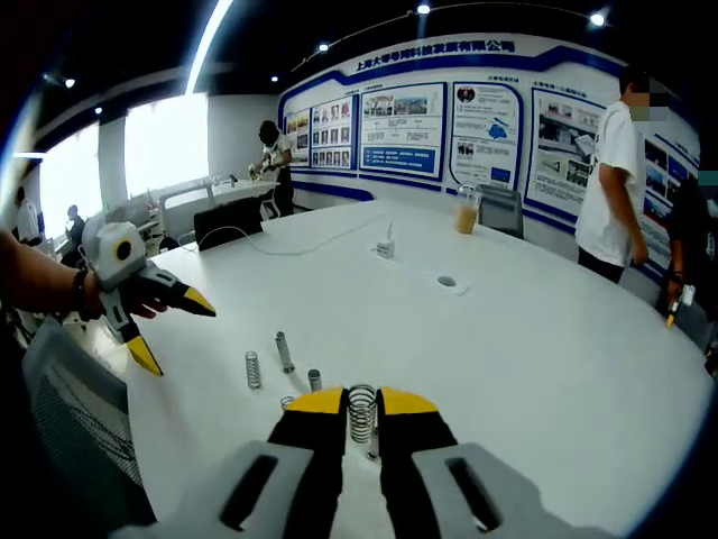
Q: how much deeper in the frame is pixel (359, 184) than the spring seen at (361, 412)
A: 2.92 m
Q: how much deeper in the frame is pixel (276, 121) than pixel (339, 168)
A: 0.72 m
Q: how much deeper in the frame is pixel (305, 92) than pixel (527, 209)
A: 1.47 m
